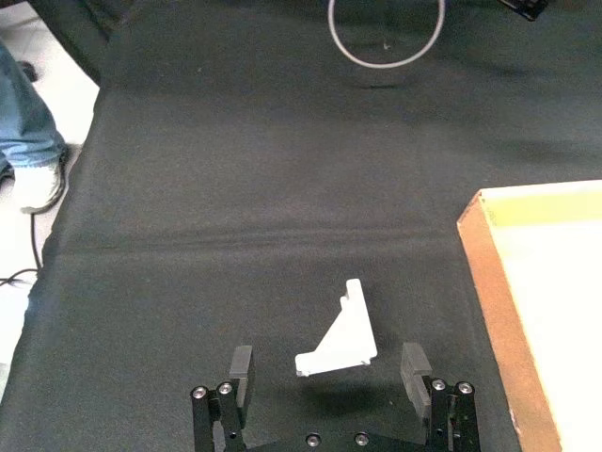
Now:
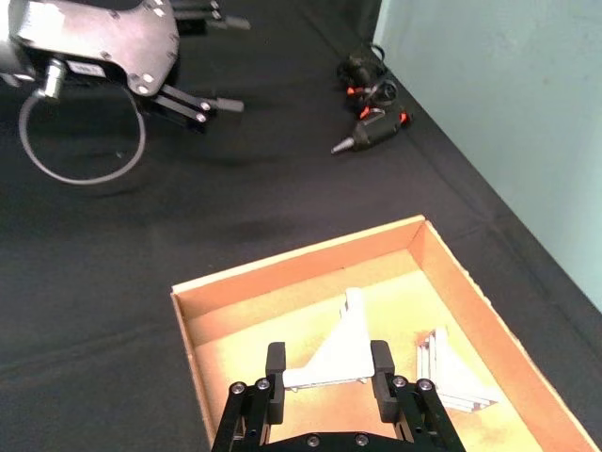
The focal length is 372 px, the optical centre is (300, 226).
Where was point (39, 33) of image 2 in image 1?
out of view
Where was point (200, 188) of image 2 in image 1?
[472, 95]
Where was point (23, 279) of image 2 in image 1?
[304, 156]
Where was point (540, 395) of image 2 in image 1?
out of view
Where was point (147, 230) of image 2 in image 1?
[418, 130]
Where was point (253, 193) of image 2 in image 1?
[532, 109]
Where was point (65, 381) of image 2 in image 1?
[349, 260]
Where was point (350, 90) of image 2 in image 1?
out of view
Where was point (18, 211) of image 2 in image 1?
[295, 90]
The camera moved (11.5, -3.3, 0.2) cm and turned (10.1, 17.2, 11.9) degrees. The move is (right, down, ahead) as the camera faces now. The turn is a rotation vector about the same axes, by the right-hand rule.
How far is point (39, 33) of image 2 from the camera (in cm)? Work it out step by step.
Same point in image 1: out of view, so can't triangulate
Estimated depth ≈ 24.3 cm
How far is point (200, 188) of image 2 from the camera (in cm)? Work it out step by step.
Same point in image 1: (472, 95)
Lens distortion: small
Corrected for the turn = (472, 95) rotated by (-10.1, -17.2, -11.9) degrees = (325, 154)
Shift in x = 325 − 200 = 125 px
Pixels from centre = 325 − 300 = 25 px
Depth = (focal length × move right − pixels from centre × move ahead) ÷ shift = (372 × 11.5 − 25 × 0.2) ÷ 125 = (4278 − 5) ÷ 125 = 4273 ÷ 125 = 34.2 cm
